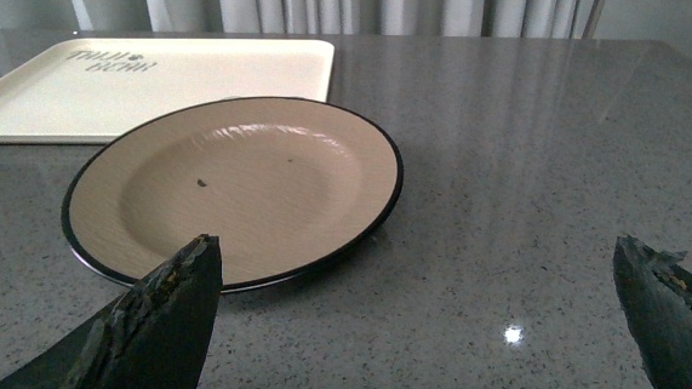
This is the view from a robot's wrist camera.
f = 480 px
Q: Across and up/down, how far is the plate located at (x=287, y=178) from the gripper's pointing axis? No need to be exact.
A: 3 inches to the left, then 6 inches down
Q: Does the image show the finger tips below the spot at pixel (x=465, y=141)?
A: yes
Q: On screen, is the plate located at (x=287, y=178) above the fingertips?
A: yes
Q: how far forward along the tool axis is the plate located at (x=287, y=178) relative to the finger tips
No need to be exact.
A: 9 inches
